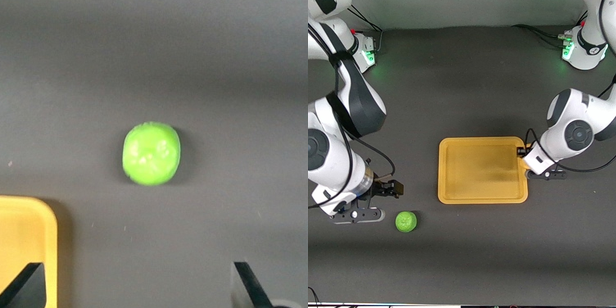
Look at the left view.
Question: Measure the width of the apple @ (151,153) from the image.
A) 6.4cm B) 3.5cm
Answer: A

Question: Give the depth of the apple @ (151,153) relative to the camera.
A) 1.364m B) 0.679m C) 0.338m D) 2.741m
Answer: C

